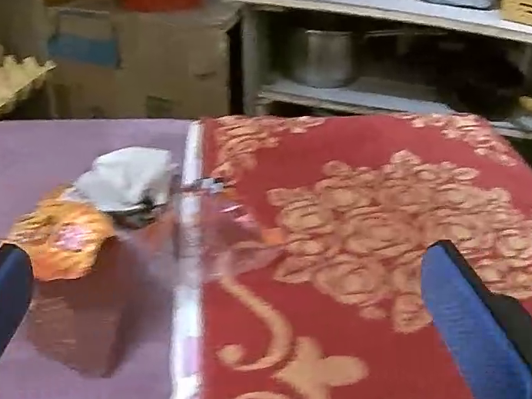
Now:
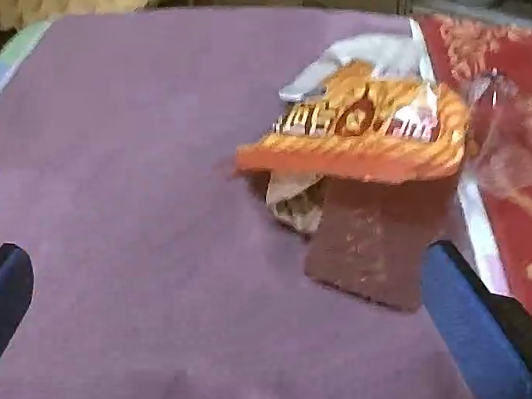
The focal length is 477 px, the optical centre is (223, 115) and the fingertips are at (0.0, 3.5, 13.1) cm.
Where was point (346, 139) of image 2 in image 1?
[33, 246]
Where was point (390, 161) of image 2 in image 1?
[48, 265]
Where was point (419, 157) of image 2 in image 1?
[65, 263]
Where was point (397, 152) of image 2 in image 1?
[53, 258]
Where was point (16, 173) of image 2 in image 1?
out of view
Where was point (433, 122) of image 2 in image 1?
[82, 236]
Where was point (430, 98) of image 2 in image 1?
[88, 216]
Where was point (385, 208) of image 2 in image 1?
[67, 299]
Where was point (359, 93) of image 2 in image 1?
[50, 211]
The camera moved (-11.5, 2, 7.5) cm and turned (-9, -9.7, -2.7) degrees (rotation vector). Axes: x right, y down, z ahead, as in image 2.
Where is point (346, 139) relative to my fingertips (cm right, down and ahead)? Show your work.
In image 1: (33, 246)
Lens distortion: too large to triangulate
Depth by eye ≈ 18.8 cm
Right of the camera = (x − centre x) × depth ÷ focal length = (346 − 223) × 18.8 ÷ 477 = 4.8 cm
Down from the camera = (y − centre y) × depth ÷ focal length = (139 − 115) × 18.8 ÷ 477 = 0.9 cm
Offset = (right, down, depth) − fingertips = (4.8, 0.9, 18.8) − (0.0, 3.5, 13.1) = (4.8, -2.6, 5.7) cm
Would closing now pinch that exact spot? no
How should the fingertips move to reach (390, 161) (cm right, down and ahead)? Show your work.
In image 1: (48, 265)
Lens distortion: too large to triangulate
Depth by eye ≈ 17.0 cm
Right of the camera ≈ 6.2 cm
Down from the camera ≈ 1.7 cm
Offset = (right, down, depth) − fingertips = (6.2, 1.7, 17.0) − (0.0, 3.5, 13.1) = (6.2, -1.8, 3.9) cm
Would closing now pinch that exact spot? no
